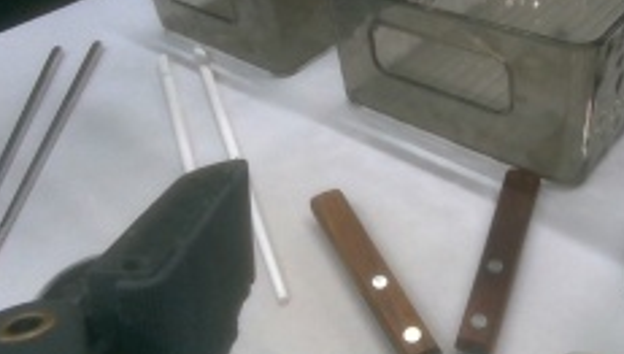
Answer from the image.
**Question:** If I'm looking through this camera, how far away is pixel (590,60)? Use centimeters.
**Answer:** 21.8 cm

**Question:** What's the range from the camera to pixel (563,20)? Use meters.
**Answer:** 0.376 m

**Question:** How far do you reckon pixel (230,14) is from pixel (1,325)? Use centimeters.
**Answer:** 34.0 cm

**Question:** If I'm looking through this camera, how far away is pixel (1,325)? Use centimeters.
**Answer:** 6.9 cm

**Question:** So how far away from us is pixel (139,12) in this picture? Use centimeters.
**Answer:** 50.9 cm

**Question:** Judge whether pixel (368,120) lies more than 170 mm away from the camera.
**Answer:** yep

